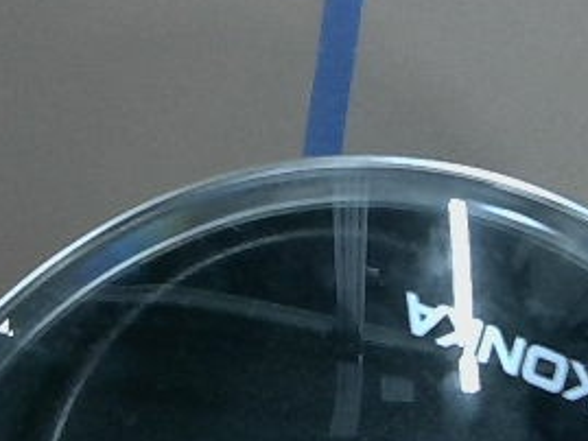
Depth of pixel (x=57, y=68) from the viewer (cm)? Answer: approx. 26.1 cm
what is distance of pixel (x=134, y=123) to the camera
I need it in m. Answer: approx. 0.262 m
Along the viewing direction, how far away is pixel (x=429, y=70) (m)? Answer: approx. 0.265 m
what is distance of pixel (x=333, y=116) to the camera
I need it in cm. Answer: approx. 26.4 cm
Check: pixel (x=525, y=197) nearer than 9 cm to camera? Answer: no
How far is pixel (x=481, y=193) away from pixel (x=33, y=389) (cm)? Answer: approx. 10.0 cm
